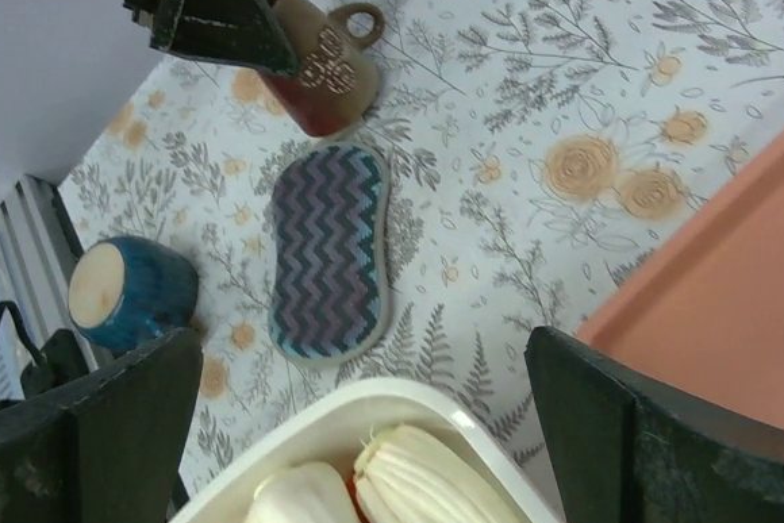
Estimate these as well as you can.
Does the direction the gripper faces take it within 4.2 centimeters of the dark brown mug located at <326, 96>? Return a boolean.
False
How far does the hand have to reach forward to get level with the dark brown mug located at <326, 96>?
24.7 centimeters forward.
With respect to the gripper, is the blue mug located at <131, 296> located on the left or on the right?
From what I can see, left.
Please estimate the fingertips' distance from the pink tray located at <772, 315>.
Around 20.6 centimeters, I'd say.
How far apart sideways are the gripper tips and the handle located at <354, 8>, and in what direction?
Estimate: 0.8 centimeters left.
